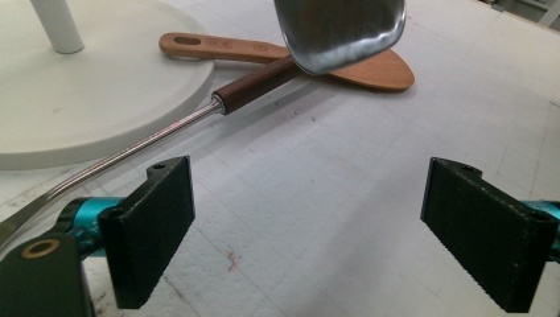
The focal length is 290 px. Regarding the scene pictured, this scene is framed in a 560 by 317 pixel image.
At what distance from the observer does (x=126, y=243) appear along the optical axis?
0.210ft

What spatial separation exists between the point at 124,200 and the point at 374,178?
152mm

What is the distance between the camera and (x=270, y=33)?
0.952 feet

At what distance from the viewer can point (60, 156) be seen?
153mm

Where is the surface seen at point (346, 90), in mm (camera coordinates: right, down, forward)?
(58, -57, 246)

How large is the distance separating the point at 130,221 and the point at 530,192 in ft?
0.826

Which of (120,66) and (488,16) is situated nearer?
(120,66)

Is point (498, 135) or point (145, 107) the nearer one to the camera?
point (145, 107)

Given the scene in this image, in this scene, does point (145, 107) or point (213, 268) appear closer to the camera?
point (213, 268)

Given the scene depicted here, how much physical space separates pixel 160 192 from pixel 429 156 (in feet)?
0.632

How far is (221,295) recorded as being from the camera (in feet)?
0.417

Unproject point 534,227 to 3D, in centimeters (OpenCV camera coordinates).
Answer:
(5.5, 1.5, 6.1)

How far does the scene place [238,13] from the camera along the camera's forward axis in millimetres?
308

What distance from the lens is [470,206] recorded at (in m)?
0.079

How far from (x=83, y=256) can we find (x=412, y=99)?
25.9cm

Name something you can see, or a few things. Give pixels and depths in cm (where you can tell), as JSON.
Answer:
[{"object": "dark wooden grip", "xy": [258, 83], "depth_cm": 19.4}, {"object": "wooden spatula", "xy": [369, 70], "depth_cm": 25.5}, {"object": "blade", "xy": [340, 33]}]

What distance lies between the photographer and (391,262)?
15.0 centimetres

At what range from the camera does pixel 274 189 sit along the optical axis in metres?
0.168
